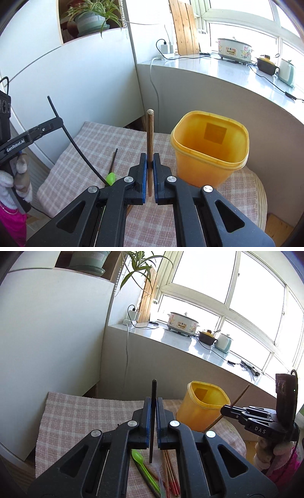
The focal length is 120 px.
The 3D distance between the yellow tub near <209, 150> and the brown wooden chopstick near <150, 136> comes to 9.0 in.
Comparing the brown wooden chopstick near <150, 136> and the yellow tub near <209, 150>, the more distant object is the yellow tub.
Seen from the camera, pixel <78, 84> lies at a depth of 15.7 in.
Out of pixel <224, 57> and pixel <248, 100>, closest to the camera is pixel <248, 100>.
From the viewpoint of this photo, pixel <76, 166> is 12.8 in away.
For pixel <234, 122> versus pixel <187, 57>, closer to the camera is pixel <234, 122>.
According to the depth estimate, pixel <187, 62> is 17.5 in from the camera.
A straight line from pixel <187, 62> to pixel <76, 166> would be 23.7 in long.
